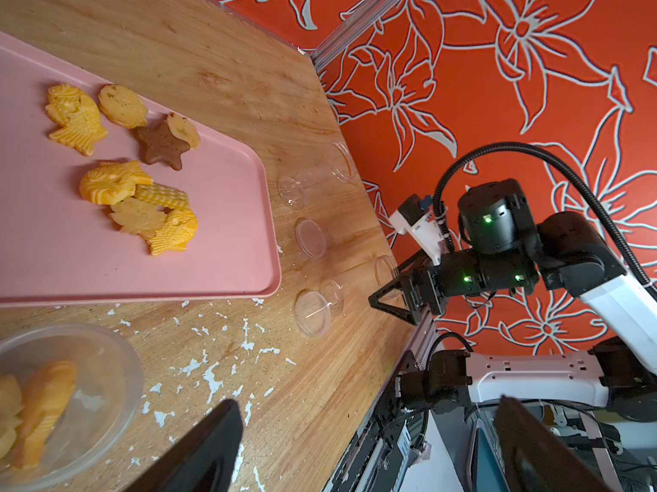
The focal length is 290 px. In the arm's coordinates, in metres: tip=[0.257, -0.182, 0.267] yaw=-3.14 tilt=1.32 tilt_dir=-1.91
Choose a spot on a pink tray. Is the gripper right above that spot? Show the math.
Pink tray: pixel (38, 247)
Spot straight below the gripper: (97, 460)
Error right in the image ≈ -0.101 m
Error up in the image ≈ 0.122 m
Image right, in the arm's axes = (cos(yaw), sin(yaw)) = (cos(-3.14), sin(-3.14)) = (-1.000, -0.002)
Image up, in the arm's axes = (-sin(yaw), cos(yaw)) = (0.002, -1.000)
Move = error right × image right + error up × image up = -0.101 × (-1.000, -0.002) + 0.122 × (0.002, -1.000) = (0.101, -0.122) m
Goal = tip + move = (0.257, -0.182) + (0.101, -0.122) = (0.358, -0.304) m
Length of the move = √(0.101² + (-0.122)²) = 0.158 m
Lined up (within 0.02 m)? 0.158 ≥ 0.02, so no
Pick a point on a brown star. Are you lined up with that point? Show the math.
Brown star: pixel (164, 149)
Spot straight below the gripper: (97, 460)
Error right in the image ≈ -0.074 m, after correcting for the viewing angle (in raw pixels, the point is right of the landing spot)
Error up in the image ≈ 0.261 m
Image right, in the arm's axes = (cos(yaw), sin(yaw)) = (cos(-3.14), sin(-3.14)) = (-1.000, -0.002)
Image up, in the arm's axes = (-sin(yaw), cos(yaw)) = (0.002, -1.000)
Move = error right × image right + error up × image up = -0.074 × (-1.000, -0.002) + 0.261 × (0.002, -1.000) = (0.075, -0.261) m
Goal = tip + move = (0.257, -0.182) + (0.075, -0.261) = (0.332, -0.443) m
Length of the move = √(0.075² + (-0.261)²) = 0.272 m
Lined up (within 0.02 m)? 0.272 ≥ 0.02, so no
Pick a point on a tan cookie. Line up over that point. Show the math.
Tan cookie: pixel (124, 110)
Spot straight below the gripper: (97, 460)
Error right in the image ≈ -0.120 m, after correcting for the viewing angle (in raw pixels, the point is right of the landing spot)
Error up in the image ≈ 0.274 m
Image right, in the arm's axes = (cos(yaw), sin(yaw)) = (cos(-3.14), sin(-3.14)) = (-1.000, -0.002)
Image up, in the arm's axes = (-sin(yaw), cos(yaw)) = (0.002, -1.000)
Move = error right × image right + error up × image up = -0.120 × (-1.000, -0.002) + 0.274 × (0.002, -1.000) = (0.121, -0.274) m
Goal = tip + move = (0.257, -0.182) + (0.121, -0.274) = (0.378, -0.456) m
Length of the move = √(0.121² + (-0.274)²) = 0.300 m
Already lined up (within 0.02 m)? 0.300 ≥ 0.02, so no
